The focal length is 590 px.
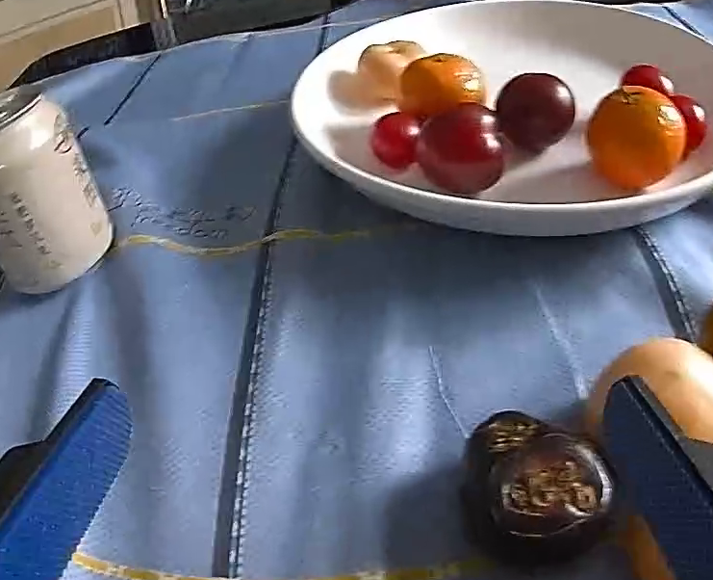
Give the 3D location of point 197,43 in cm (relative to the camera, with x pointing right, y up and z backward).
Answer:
(-15.7, 23.6, -52.7)

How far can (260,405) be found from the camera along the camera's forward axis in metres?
0.21

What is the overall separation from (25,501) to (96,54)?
0.64 metres

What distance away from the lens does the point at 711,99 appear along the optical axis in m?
0.28

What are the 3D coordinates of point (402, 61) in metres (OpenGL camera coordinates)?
(0.027, 0.132, -0.326)

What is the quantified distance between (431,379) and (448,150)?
0.327ft

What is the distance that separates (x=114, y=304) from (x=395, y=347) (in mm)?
132

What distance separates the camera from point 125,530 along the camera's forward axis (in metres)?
0.17

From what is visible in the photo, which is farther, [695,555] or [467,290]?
[467,290]

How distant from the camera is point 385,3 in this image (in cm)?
50.9

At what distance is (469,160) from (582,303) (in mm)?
77

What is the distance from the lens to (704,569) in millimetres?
71

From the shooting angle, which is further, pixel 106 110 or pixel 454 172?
pixel 106 110

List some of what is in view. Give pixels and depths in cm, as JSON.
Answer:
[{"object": "white plate", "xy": [521, 221], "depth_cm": 21.7}, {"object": "white drink can", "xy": [30, 206], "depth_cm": 24.0}, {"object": "dark wrinkled fruit", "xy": [535, 490], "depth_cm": 14.7}]

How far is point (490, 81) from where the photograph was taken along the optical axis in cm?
35.4

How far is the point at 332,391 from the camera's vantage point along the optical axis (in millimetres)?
207

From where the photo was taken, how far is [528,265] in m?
0.24
